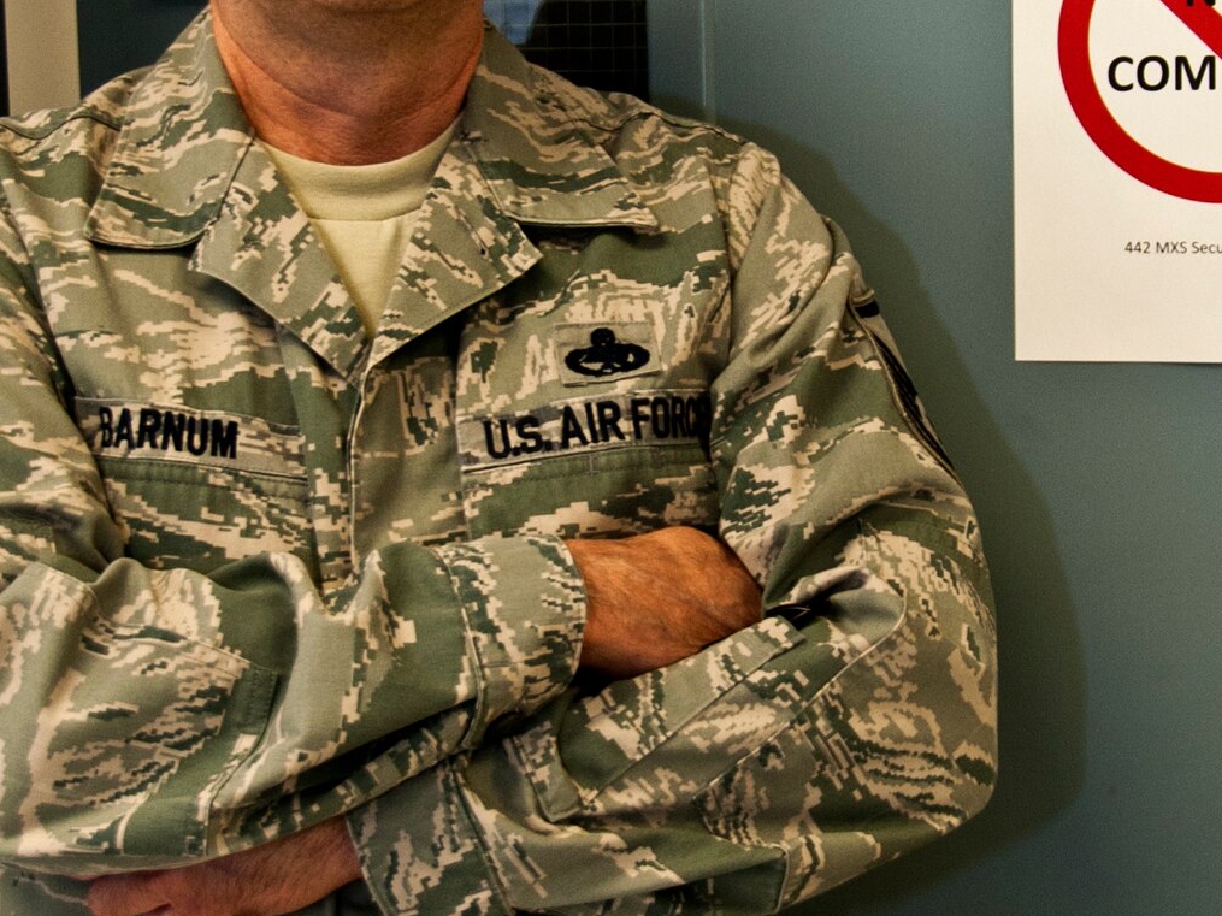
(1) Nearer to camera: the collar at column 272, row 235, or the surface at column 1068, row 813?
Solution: The collar at column 272, row 235
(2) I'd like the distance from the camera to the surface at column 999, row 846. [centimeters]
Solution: 127.1 cm
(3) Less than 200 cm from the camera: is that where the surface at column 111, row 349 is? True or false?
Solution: True
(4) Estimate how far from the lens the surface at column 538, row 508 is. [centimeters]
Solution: 107.5 cm
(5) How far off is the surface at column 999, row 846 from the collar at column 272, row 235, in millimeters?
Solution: 454 mm
